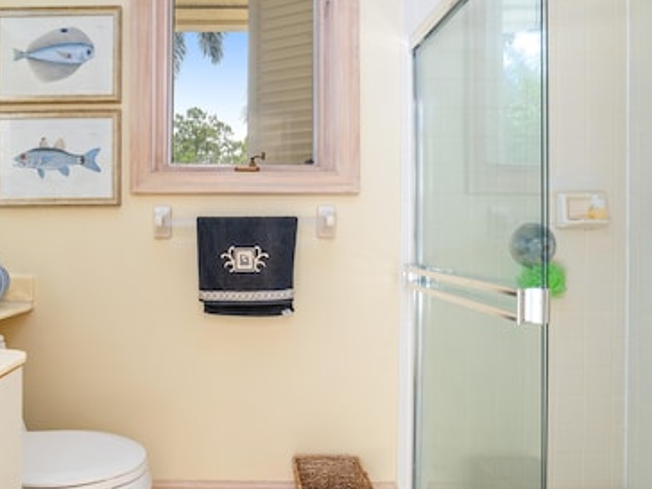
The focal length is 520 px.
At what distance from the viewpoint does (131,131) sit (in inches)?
66.6

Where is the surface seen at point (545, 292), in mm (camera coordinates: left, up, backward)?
(-434, -96, -1147)

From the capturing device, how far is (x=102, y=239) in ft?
5.57

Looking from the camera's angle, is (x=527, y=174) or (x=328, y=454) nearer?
(x=527, y=174)

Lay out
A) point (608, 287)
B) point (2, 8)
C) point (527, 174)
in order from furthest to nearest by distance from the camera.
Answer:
point (608, 287) → point (2, 8) → point (527, 174)

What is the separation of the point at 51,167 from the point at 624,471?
2.18 m

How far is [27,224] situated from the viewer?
5.44 feet

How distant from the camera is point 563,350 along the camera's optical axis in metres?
1.93

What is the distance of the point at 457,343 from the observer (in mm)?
1583

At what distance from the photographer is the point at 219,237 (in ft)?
5.44

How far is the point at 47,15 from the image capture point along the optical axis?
164 centimetres

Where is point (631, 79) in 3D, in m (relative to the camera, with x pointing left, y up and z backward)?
(-1.00, 0.56, -1.91)

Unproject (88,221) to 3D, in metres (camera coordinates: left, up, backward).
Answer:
(0.83, 0.08, -1.69)

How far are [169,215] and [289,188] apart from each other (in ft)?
1.39

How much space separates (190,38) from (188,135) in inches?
14.3

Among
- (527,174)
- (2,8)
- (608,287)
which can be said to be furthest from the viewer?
(608,287)

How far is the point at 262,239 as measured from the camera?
5.50 feet

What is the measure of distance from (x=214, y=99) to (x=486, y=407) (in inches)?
52.5

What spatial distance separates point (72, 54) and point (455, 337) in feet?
5.11

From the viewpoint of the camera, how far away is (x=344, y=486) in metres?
1.71

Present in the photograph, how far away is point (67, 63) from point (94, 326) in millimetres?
926

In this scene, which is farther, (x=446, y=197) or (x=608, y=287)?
(x=608, y=287)
